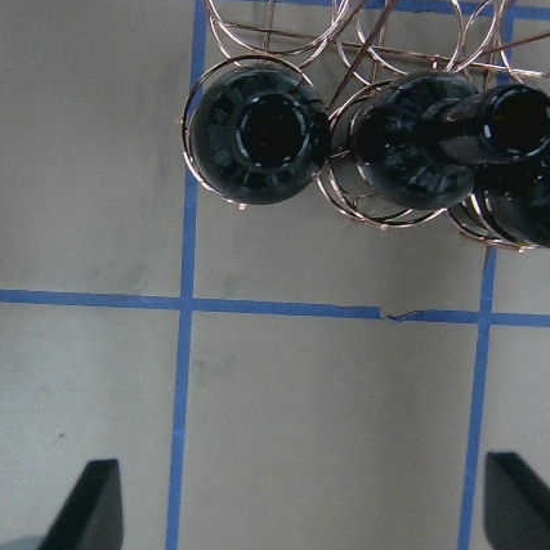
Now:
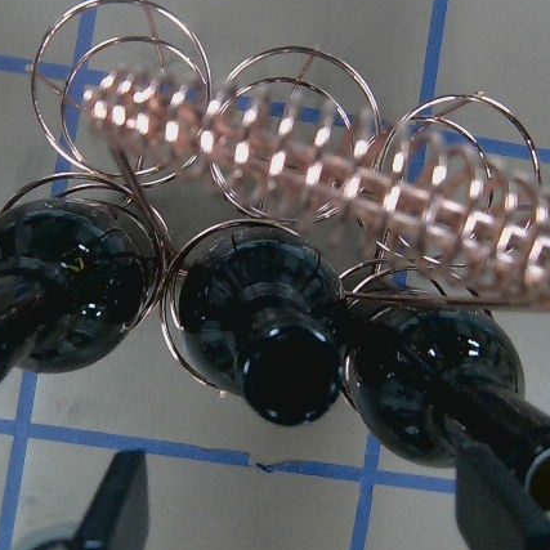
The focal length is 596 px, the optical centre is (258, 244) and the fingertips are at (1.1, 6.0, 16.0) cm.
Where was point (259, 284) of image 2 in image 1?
[432, 106]
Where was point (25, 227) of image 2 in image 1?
[232, 90]
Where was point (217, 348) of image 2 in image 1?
[399, 169]
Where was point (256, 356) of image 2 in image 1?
[497, 118]
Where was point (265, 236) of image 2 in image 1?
[421, 77]
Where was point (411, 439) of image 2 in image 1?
out of view
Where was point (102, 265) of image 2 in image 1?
[302, 109]
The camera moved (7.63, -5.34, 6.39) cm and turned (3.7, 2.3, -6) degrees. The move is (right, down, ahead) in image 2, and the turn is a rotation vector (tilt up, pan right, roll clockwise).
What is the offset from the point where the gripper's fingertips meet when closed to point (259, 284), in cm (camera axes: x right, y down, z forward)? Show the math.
Same point in image 1: (432, 106)
Lens distortion: small
Corrected for the turn = (432, 106) rotated by (-3.7, -2.3, 6) degrees = (416, 164)
Parallax in x = 416 - 259 = 157 px
Pixels from centre = 416 - 258 = 158 px
Depth = (focal length * move right - pixels from centre * move ahead) / parallax = (596 * 7.63 - 158 * 6.39) / 157 = (4547.48 - 1009.62) / 157 = 3537.86 / 157 = 22.5 cm
Right of the camera = (x - centre x) * depth / focal length = (259 - 258) * 22.5 / 596 = 0.0 cm
Down from the camera = (y - centre y) * depth / focal length = (284 - 244) * 22.5 / 596 = 1.5 cm
Offset = (right, down, depth) - fingertips = (0.0, 1.5, 22.5) - (1.1, 6.0, 16.0) = (-1.1, -4.5, 6.5) cm
Between the fingers? no
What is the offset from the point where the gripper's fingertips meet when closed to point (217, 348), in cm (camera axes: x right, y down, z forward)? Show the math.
Same point in image 1: (399, 169)
Lens distortion: small
Corrected for the turn = (399, 169) rotated by (-3.7, -2.3, 6) degrees = (378, 222)
Parallax in x = 378 - 217 = 161 px
Pixels from centre = 378 - 258 = 120 px
Depth = (focal length * move right - pixels from centre * move ahead) / parallax = (596 * 7.63 - 120 * 6.39) / 161 = (4547.48 - 766.8) / 161 = 3780.68 / 161 = 23.5 cm
Right of the camera = (x - centre x) * depth / focal length = (217 - 258) * 23.5 / 596 = -1.6 cm
Down from the camera = (y - centre y) * depth / focal length = (348 - 244) * 23.5 / 596 = 4.1 cm
Offset = (right, down, depth) - fingertips = (-1.6, 4.1, 23.5) - (1.1, 6.0, 16.0) = (-2.7, -1.9, 7.5) cm
Between the fingers? no
